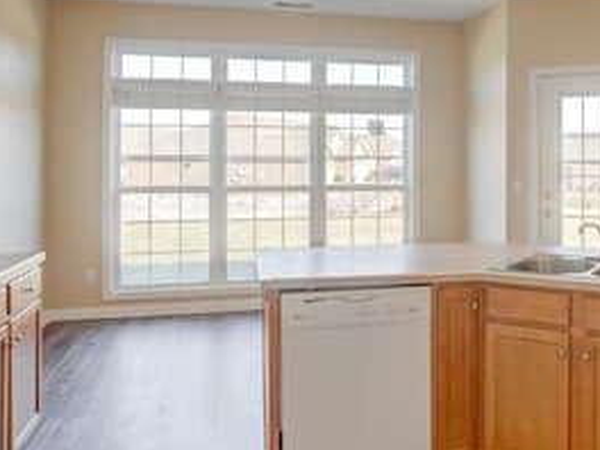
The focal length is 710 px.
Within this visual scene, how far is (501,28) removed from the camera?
211 inches

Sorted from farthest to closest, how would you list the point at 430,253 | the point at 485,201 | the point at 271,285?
the point at 485,201, the point at 430,253, the point at 271,285

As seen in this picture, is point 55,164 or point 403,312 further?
point 55,164

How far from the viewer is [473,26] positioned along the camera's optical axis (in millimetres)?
6100

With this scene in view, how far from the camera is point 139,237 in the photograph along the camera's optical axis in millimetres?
6449

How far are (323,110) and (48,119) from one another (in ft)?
7.16

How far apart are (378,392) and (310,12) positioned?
4181 mm

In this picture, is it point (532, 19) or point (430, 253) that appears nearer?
point (430, 253)

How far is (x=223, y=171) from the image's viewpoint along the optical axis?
21.1 feet

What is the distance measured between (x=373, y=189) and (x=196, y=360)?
2321mm

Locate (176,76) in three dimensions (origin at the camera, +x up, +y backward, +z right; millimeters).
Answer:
(1287, -6339, -1012)

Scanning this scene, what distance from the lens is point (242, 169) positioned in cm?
646

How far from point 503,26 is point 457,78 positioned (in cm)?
116

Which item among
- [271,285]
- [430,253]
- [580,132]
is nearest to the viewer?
[271,285]

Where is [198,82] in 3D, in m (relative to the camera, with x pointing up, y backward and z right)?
(1.23, -6.33, -0.83)

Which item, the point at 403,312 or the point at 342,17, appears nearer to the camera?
the point at 403,312

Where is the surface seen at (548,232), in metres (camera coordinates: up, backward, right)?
(-0.08, -5.21, 1.90)

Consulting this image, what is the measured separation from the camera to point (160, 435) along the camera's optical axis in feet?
12.7

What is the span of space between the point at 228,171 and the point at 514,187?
8.24 feet

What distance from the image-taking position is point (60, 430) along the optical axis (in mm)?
4009

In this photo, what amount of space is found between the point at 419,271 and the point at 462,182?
149 inches

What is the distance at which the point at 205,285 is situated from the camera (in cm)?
649

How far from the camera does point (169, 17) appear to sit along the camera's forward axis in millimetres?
6232
